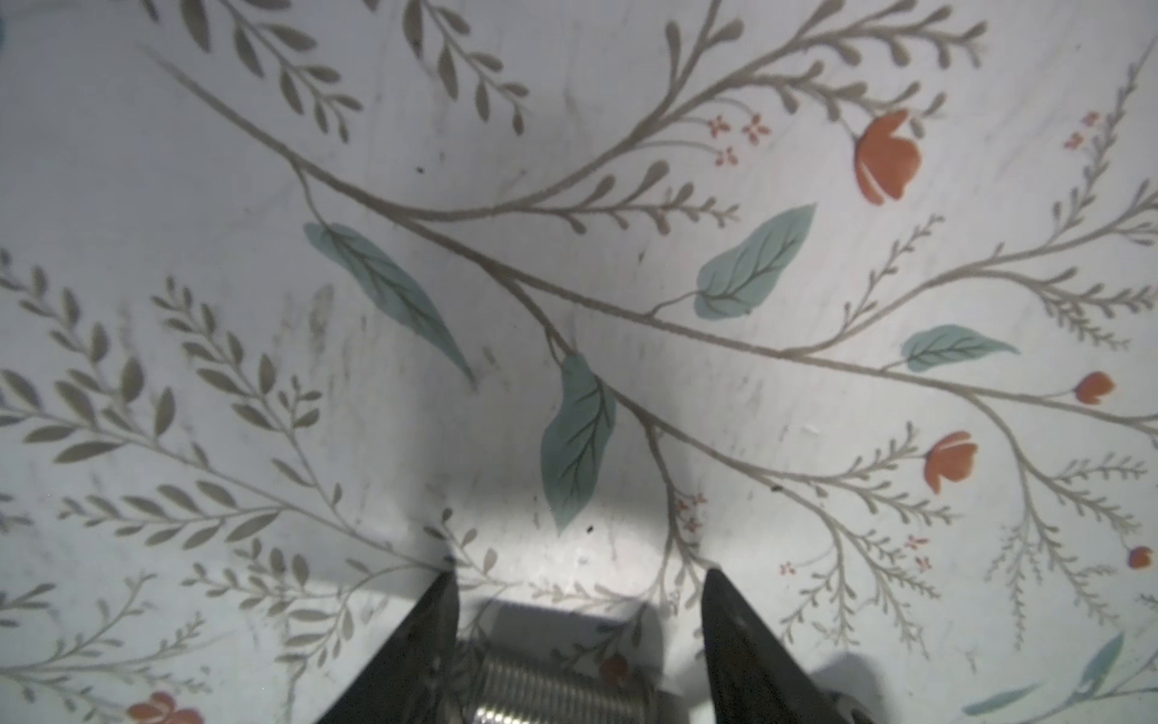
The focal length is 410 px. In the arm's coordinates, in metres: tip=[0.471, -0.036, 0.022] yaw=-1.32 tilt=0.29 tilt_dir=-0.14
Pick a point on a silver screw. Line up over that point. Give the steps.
Silver screw: at (550, 689)
Spot straight below the gripper: (573, 577)
Error right in the picture ≈ -0.006 m
Error up in the picture ≈ -0.027 m
Picture right, in the arm's axes = (cos(yaw), sin(yaw)) = (cos(-1.32), sin(-1.32)) = (0.248, -0.969)
Picture up, in the arm's axes = (-sin(yaw), cos(yaw)) = (0.969, 0.248)
Move = error right × picture right + error up × picture up = -0.006 × (0.248, -0.969) + (-0.027) × (0.969, 0.248) = (-0.028, -0.001) m
Goal = tip + move = (0.471, -0.036) + (-0.028, -0.001) = (0.443, -0.037) m
Length of the move = √((-0.028)² + (-0.001)²) = 0.028 m
Lined up already (within 0.02 m)? 0.028 ≥ 0.02, so no
